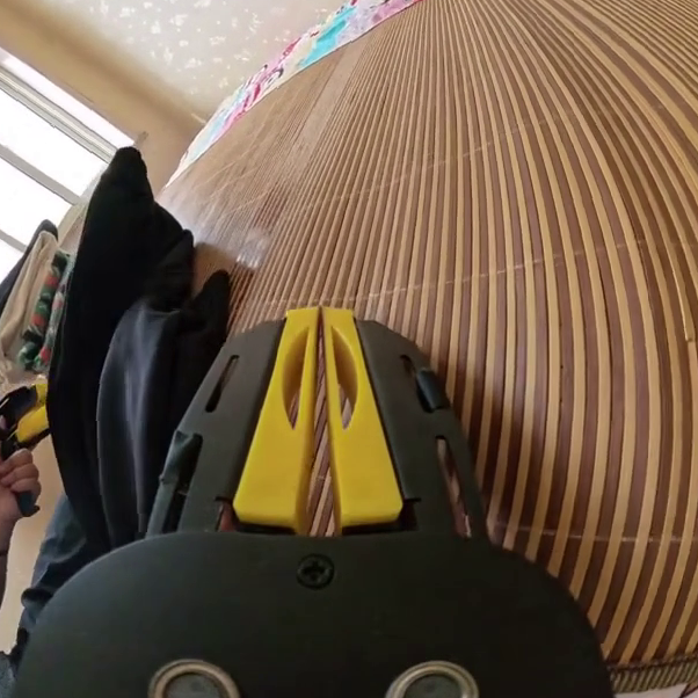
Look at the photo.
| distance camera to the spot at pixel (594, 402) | 9 cm. |
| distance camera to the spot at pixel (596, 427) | 9 cm. |
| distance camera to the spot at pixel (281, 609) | 4 cm. |
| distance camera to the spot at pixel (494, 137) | 16 cm. |
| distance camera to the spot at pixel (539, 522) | 9 cm. |
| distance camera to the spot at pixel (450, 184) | 17 cm. |
